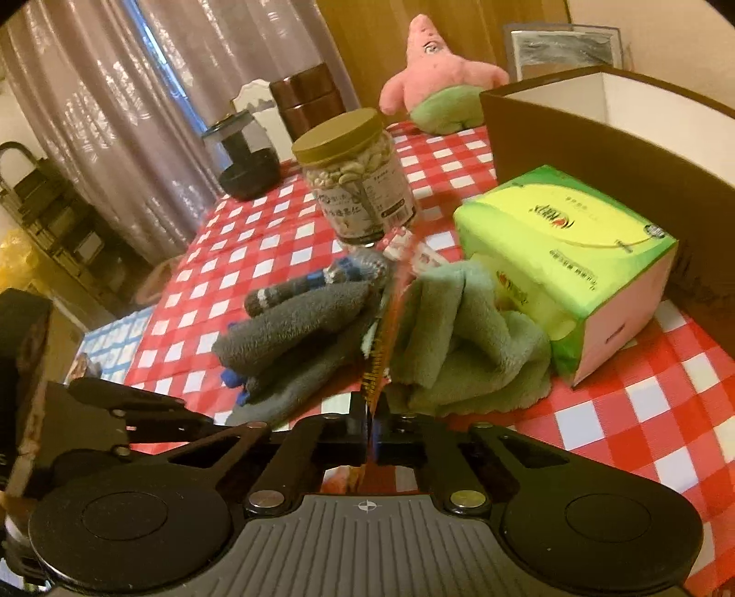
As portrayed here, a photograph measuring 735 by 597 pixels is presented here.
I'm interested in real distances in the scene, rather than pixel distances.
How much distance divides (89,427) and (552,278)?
25.5 cm

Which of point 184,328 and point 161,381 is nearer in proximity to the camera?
point 161,381

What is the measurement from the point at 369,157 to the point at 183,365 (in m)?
0.296

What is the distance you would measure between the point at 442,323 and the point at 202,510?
0.523 ft

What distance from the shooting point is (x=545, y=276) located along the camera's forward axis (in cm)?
16.4

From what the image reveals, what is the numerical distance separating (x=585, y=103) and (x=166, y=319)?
65.9 centimetres

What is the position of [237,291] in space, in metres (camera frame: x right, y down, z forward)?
(-0.162, -0.032, 0.410)

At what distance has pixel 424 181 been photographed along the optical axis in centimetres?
43.3

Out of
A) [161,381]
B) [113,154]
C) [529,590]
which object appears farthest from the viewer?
[113,154]

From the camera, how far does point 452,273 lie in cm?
20.1

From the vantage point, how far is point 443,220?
1.189ft

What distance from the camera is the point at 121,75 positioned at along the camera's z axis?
103.7 cm

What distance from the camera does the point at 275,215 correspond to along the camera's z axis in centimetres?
52.0

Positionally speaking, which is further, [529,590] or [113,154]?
[113,154]

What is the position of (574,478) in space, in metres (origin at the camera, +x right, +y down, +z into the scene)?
(0.047, 0.037, 0.062)

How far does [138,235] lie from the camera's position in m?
1.788

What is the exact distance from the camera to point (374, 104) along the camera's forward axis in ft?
1.990

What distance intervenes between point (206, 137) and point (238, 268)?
29.9cm

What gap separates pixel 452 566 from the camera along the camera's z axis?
0.044 m

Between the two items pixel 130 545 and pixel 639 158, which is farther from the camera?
pixel 639 158

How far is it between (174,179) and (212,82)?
58.1 centimetres

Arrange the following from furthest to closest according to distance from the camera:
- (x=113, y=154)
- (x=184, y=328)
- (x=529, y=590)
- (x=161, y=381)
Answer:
(x=113, y=154) → (x=184, y=328) → (x=161, y=381) → (x=529, y=590)

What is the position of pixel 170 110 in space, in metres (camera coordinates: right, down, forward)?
(-0.934, -0.983, 1.218)
